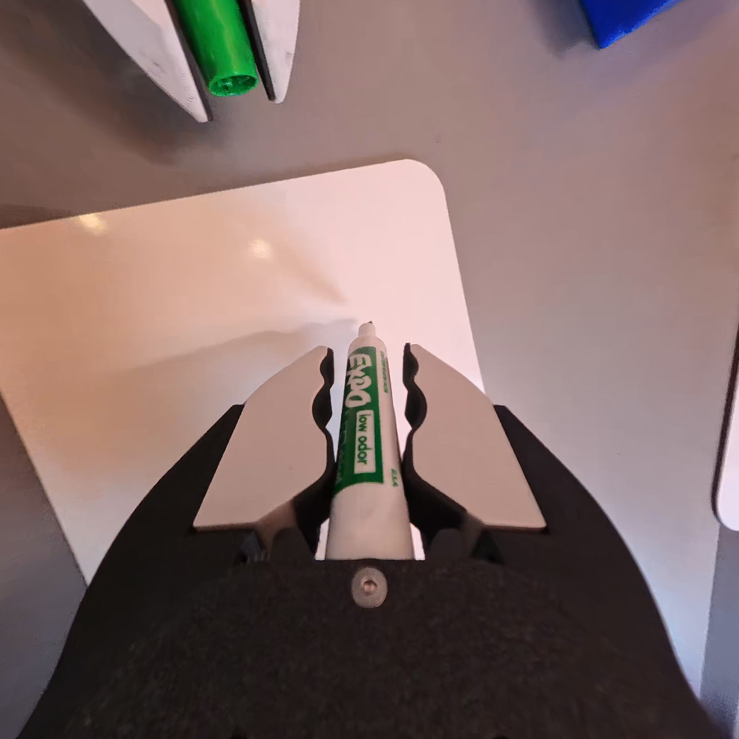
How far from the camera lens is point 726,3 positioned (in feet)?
0.662

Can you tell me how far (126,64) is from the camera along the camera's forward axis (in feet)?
0.456

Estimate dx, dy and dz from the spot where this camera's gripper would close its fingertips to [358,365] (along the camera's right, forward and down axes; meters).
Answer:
(-0.004, -0.033, 0.007)

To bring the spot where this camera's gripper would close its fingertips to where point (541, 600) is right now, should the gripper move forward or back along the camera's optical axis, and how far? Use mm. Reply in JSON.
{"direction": "back", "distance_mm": 96}

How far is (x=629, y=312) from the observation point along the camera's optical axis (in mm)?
209

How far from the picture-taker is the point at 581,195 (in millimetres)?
193

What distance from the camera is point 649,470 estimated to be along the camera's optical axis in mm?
227

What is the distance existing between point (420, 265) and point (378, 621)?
0.163 m

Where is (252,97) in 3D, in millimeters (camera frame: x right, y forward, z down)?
(-57, 151, -132)

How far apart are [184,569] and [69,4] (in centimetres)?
22.8

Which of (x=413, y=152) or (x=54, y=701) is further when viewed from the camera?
(x=413, y=152)

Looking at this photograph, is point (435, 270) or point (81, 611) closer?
point (81, 611)

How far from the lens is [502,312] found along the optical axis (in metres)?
0.190

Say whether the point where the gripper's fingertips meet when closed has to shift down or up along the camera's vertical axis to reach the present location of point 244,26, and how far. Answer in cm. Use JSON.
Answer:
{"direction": "up", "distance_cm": 9.0}

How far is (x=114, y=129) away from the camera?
0.461 ft

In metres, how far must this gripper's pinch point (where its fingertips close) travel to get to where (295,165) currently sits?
0.104

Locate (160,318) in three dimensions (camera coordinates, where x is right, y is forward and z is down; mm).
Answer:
(-101, 150, -25)

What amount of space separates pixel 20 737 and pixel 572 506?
9.2 centimetres

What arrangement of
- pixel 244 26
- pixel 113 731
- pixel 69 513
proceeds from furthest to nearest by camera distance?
pixel 69 513, pixel 244 26, pixel 113 731

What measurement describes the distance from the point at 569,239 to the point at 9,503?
331 mm

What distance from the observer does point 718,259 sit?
221 mm

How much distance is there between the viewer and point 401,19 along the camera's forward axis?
0.162 m

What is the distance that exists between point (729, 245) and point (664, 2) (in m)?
0.165

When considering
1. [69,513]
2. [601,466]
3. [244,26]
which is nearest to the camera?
[244,26]

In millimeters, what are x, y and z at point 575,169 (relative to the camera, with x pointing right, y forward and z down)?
(127, 191, -123)

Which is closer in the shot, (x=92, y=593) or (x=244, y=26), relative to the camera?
(x=92, y=593)

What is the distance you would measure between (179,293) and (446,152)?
0.161m
